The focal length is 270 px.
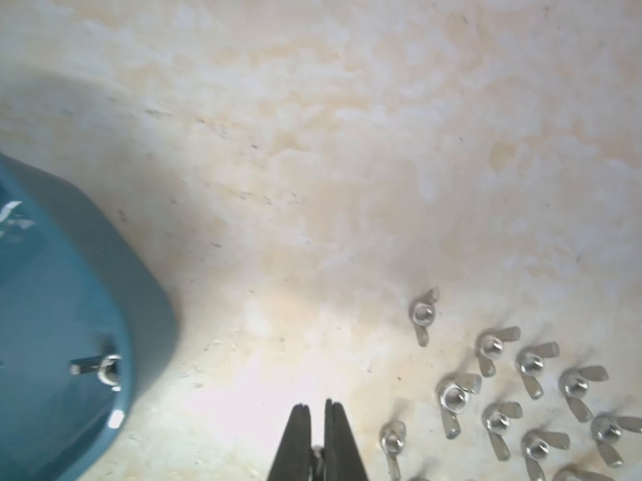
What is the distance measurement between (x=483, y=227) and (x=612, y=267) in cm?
8.7

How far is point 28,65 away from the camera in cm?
17.3

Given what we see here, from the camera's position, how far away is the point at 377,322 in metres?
0.173

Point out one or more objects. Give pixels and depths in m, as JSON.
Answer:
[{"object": "small shiny nut", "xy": [393, 440], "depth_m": 0.171}]

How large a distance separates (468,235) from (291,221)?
0.114 metres

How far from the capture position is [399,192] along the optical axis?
17.5 centimetres

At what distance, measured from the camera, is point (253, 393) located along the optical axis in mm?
170

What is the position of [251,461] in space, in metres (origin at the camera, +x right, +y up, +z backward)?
(-0.045, -0.133, -0.169)

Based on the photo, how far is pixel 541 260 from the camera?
175 millimetres

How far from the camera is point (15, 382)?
16.6cm

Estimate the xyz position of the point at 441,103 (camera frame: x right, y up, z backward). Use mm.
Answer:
(77, 81, -176)

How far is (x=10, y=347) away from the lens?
16.7 centimetres

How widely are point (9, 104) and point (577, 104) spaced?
1.192 feet

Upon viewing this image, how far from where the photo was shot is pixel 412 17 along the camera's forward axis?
0.581 feet

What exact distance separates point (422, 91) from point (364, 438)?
212mm
